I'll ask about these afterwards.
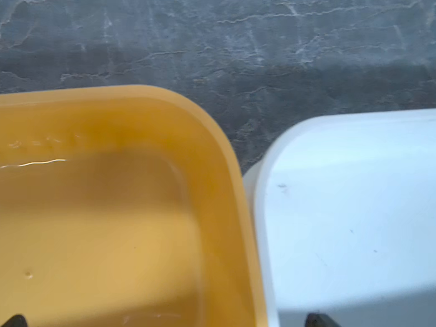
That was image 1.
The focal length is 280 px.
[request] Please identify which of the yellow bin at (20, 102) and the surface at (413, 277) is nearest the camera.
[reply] the yellow bin at (20, 102)
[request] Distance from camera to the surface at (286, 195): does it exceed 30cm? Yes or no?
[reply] no
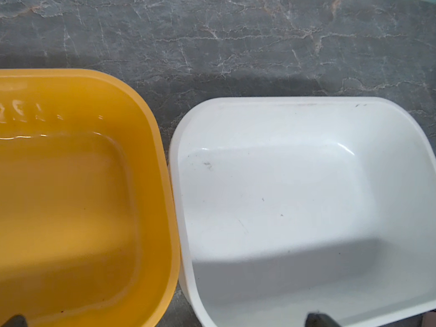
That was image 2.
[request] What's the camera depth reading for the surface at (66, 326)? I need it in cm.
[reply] 16.8cm
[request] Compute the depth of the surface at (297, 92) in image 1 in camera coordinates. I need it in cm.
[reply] 24.4cm
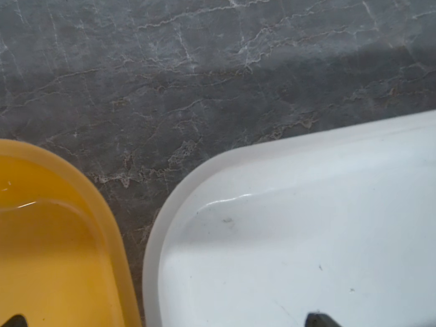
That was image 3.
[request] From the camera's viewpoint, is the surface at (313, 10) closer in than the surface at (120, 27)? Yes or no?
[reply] no
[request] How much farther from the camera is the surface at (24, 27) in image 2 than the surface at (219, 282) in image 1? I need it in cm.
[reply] 5.9cm
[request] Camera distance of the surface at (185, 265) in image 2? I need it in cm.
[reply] 16.6cm
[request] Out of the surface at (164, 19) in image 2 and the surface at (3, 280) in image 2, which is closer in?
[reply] the surface at (3, 280) in image 2
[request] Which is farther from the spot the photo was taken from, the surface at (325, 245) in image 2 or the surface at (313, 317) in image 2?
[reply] the surface at (325, 245) in image 2
